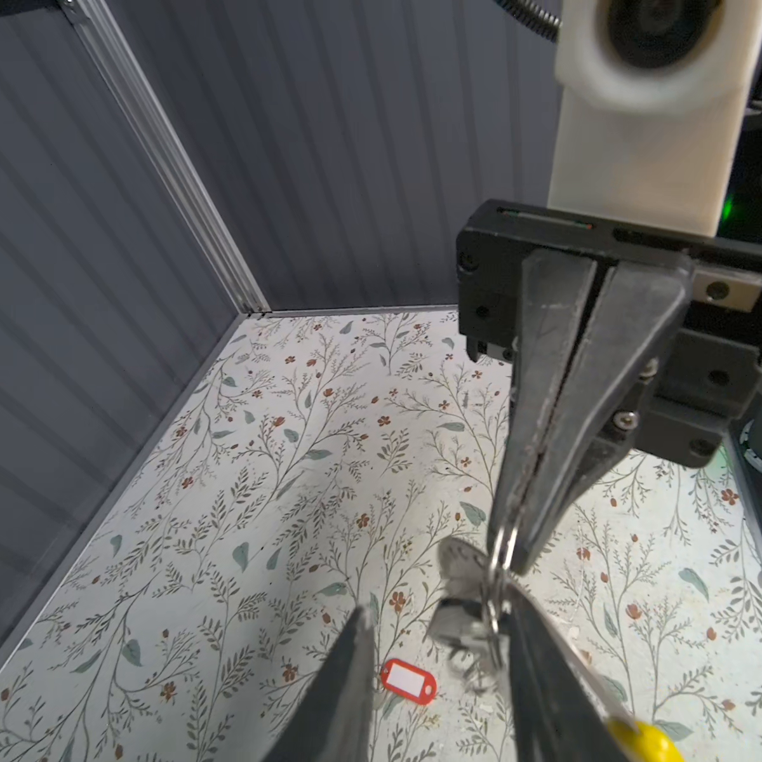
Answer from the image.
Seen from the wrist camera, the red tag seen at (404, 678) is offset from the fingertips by 1.1 inches to the left.
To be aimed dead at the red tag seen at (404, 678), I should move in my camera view down.
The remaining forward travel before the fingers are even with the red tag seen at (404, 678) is 6.0 inches.
